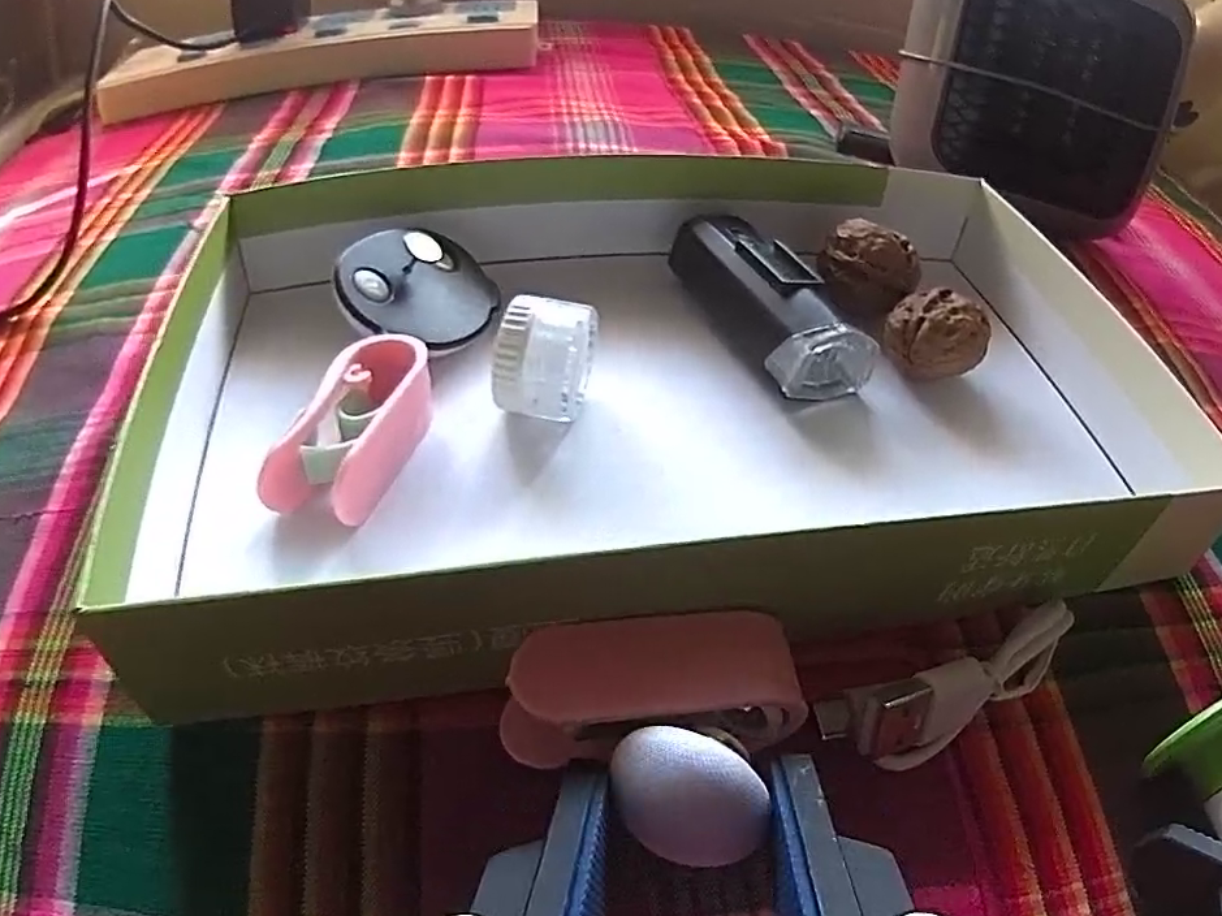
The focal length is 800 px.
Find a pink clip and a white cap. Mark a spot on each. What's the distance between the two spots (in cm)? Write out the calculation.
Pink clip: pixel (312, 452), depth ~ 15.0 cm
White cap: pixel (544, 346), depth ~ 16.4 cm
Offset in the image plane ~ 5.1 cm
Depth offset = 16.4 - 15.0 = 1.4 cm
Distance = sqrt(offset in the image plane**2 + depth offset**2) = sqrt(5.1**2 + 1.4**2) = 5.3 cm
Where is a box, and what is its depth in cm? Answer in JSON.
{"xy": [1065, 470], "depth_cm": 19.9}
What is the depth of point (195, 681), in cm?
11.3
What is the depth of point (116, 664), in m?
0.10
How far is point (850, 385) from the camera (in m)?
0.20
